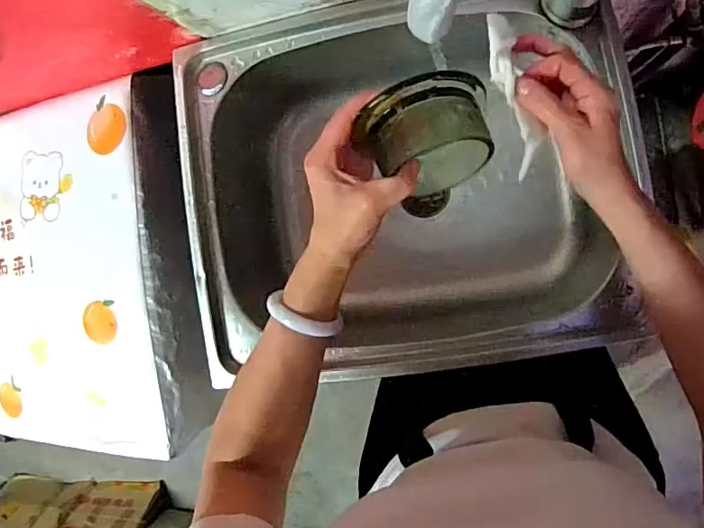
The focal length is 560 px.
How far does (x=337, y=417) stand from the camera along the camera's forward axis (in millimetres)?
1343

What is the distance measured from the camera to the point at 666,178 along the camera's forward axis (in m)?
1.155

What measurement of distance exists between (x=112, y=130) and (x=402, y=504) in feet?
1.794

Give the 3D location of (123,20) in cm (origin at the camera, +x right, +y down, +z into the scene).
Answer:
(-23.9, -24.8, 49.9)

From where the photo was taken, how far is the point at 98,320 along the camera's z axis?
0.654 meters

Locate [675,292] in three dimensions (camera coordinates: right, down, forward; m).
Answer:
(0.227, 0.025, 0.342)

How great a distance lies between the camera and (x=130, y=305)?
0.643 metres

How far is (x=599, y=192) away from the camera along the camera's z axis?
0.352 m

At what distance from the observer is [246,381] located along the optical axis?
1.380 ft

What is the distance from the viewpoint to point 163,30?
548 millimetres

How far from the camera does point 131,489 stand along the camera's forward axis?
1.451 metres

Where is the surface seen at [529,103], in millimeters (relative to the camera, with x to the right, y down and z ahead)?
(121, -108, 354)

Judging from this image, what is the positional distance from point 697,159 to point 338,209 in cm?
106.7

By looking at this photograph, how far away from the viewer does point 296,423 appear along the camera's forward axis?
1.405ft
